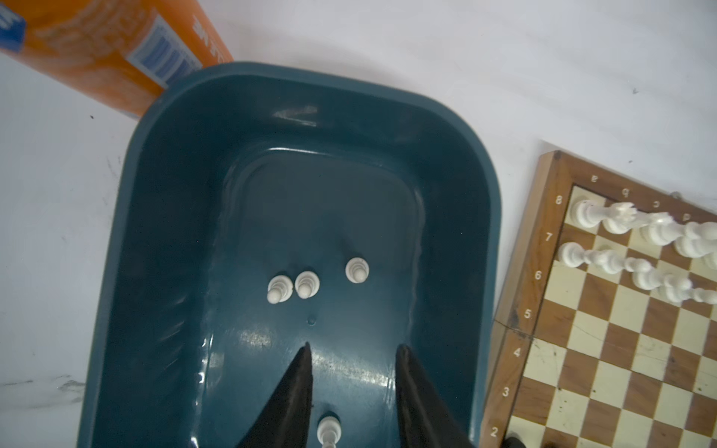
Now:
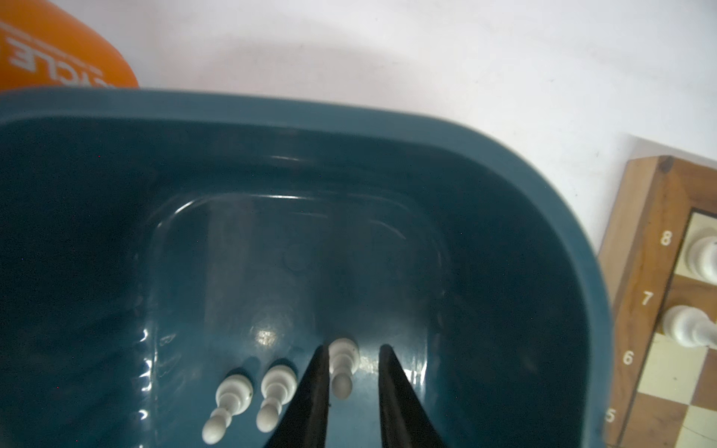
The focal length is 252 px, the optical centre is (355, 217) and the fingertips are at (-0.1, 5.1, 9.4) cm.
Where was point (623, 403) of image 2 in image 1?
[535, 306]
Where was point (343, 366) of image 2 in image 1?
[356, 273]
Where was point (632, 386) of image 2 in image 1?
[540, 294]
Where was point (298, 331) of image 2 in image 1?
[323, 249]
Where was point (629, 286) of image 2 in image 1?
[538, 228]
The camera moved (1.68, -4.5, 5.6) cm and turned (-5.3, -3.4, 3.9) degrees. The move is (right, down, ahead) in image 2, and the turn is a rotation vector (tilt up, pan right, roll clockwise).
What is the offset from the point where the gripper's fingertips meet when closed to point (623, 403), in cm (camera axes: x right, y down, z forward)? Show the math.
In image 1: (535, 306)
Lens distortion: small
Corrected for the turn = (535, 306) rotated by (5.3, 3.4, -3.9) degrees = (558, 271)
Disparity in y = 271 - 403 = -132 px
Pixels from centre = 271 - 217 = 54 px
Depth = (focal length * move down - pixels from centre * move ahead) / disparity = (252 * (-4.5) - 54 * 5.6) / (-132) = (-1134 - 302.4) / (-132) = -1436.4 / (-132) = 10.9 cm
Right of the camera ~ 11.6 cm
Down from the camera ~ 7.6 cm
Offset = (right, down, depth) - fingertips = (11.6, 7.6, 10.9) - (-0.1, 5.1, 9.4) = (11.7, 2.5, 1.5) cm
Would closing now pinch that exact spot? no
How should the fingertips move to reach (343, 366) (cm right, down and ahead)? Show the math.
In image 1: (356, 273)
Lens distortion: small
Corrected for the turn = (356, 273) rotated by (5.3, 3.4, -3.9) degrees = (374, 248)
Disparity in y = 248 - 366 = -118 px
Pixels from centre = 248 - 217 = 31 px
Depth = (focal length * move down - pixels from centre * move ahead) / disparity = (252 * (-4.5) - 31 * 5.6) / (-118) = (-1134 - 173.6) / (-118) = -1307.6 / (-118) = 11.1 cm
Right of the camera ~ -0.5 cm
Down from the camera ~ 6.2 cm
Offset = (right, down, depth) - fingertips = (-0.5, 6.2, 11.1) - (-0.1, 5.1, 9.4) = (-0.4, 1.1, 1.7) cm
Would closing now pinch that exact spot? maybe
